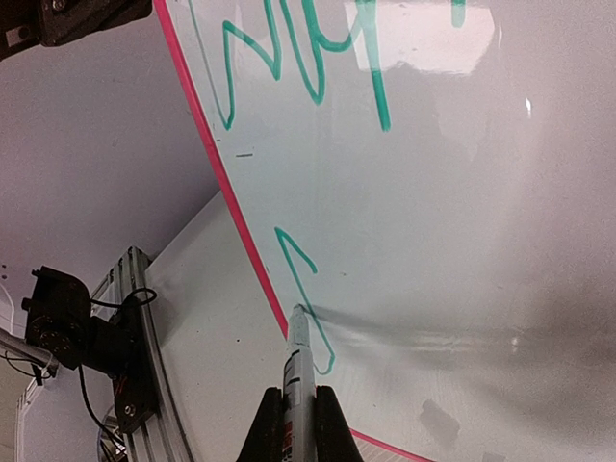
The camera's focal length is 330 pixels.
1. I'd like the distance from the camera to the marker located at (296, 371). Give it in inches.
3.9
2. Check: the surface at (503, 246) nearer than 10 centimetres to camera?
Yep
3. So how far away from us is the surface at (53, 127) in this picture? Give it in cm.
35.6
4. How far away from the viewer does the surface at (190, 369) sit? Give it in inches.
12.6
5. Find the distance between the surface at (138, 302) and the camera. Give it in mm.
417
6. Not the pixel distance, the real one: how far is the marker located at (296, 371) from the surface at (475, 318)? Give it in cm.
5.7
